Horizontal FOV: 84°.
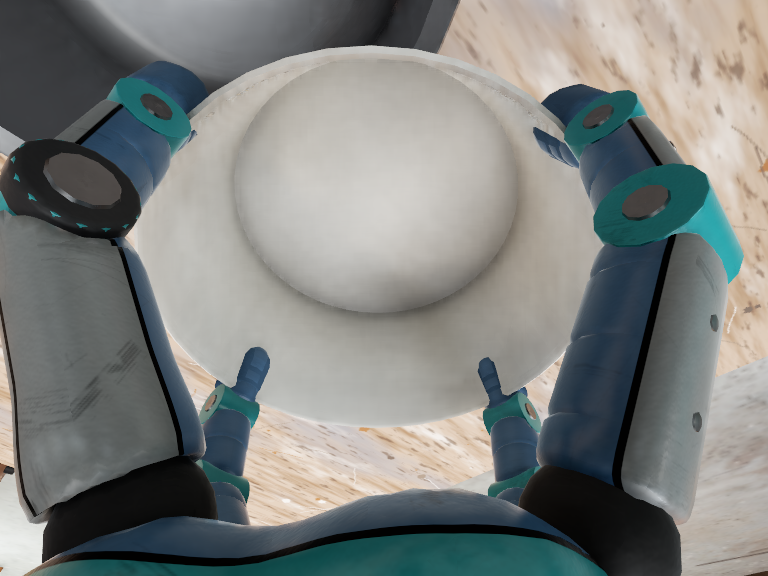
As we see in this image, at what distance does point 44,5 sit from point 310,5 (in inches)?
5.48

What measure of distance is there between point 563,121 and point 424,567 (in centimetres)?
8.6

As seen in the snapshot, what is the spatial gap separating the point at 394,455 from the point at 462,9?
50.5 centimetres

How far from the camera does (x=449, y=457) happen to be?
578mm

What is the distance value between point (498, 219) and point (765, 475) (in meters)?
3.219

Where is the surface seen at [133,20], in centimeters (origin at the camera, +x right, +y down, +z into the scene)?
(-14.8, -15.8, 25.4)

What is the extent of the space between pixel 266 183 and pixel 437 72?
65mm

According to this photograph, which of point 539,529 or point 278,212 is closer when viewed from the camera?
point 539,529

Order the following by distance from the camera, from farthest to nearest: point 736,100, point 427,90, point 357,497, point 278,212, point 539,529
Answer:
point 357,497, point 736,100, point 278,212, point 427,90, point 539,529

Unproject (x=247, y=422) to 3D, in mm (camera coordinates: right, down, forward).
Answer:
(-42, 41, 132)

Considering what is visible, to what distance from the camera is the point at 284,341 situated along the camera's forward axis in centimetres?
15.9

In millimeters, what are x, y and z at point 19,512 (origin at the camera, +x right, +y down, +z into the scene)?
(-2230, 1373, 2629)

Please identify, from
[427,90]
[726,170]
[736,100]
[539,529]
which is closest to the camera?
[539,529]

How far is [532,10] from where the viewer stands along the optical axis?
254 mm

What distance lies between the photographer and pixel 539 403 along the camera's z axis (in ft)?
1.646

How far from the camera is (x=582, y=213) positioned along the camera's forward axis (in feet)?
0.352

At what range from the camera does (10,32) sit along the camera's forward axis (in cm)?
20.5

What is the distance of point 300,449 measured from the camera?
0.564 m

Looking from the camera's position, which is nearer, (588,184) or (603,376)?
(603,376)

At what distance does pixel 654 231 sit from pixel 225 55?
0.932 ft

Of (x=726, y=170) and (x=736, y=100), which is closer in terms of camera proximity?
(x=736, y=100)

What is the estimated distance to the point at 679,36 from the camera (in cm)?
26.3

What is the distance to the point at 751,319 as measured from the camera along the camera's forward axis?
41.6cm
